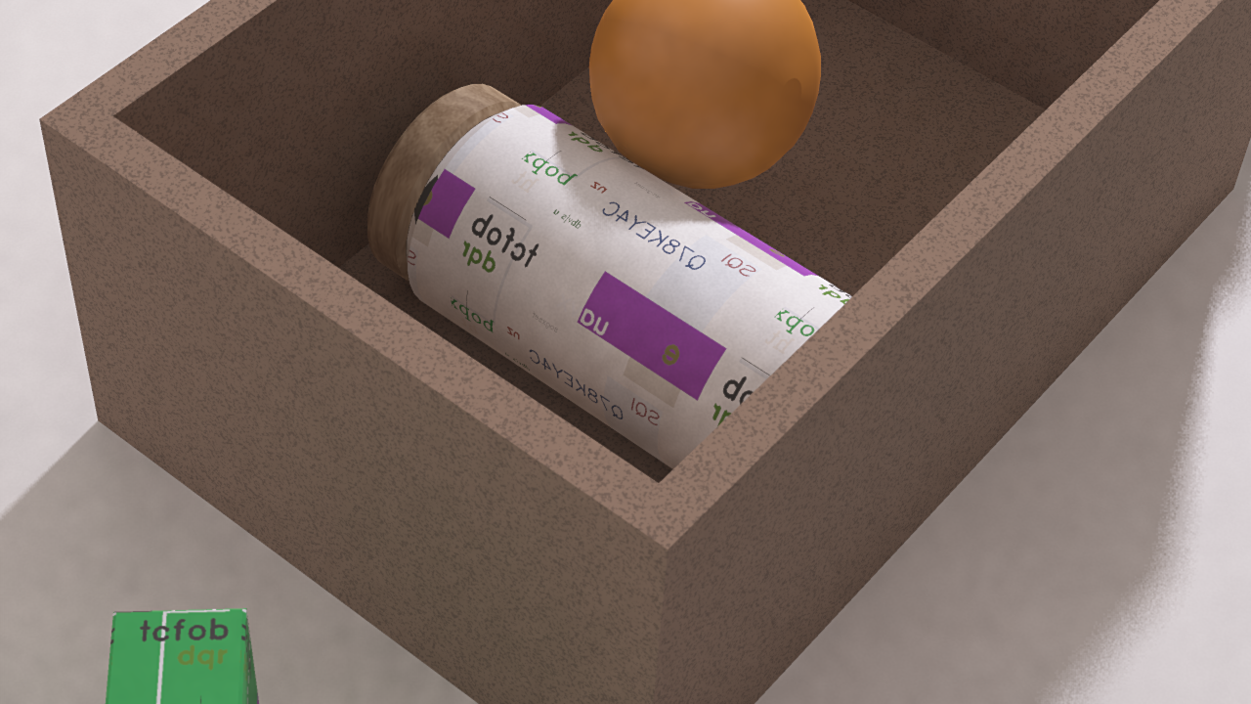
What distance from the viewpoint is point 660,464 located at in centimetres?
69.6

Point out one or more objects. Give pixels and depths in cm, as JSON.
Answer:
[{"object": "jar", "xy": [588, 269], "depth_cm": 66.1}]

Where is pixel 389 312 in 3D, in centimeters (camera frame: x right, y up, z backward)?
(-5.5, 0.9, -57.4)

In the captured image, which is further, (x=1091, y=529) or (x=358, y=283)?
(x=1091, y=529)

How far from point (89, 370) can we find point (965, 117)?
11.50 inches

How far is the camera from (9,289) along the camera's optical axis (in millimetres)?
732

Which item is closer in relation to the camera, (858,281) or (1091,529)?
(1091,529)

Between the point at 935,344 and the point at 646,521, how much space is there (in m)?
0.111

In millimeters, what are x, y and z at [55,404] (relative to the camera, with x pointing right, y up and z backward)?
(-164, -15, -705)

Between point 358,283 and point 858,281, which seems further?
point 858,281

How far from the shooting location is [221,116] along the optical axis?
0.649 metres

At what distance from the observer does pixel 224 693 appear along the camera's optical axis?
1.774 ft

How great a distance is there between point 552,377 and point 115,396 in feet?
0.399

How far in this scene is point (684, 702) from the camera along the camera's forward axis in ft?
1.968

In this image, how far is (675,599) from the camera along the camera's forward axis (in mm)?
555

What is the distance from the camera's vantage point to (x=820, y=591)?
0.644 metres

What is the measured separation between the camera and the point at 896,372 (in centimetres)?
59.8

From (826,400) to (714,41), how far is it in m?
0.141
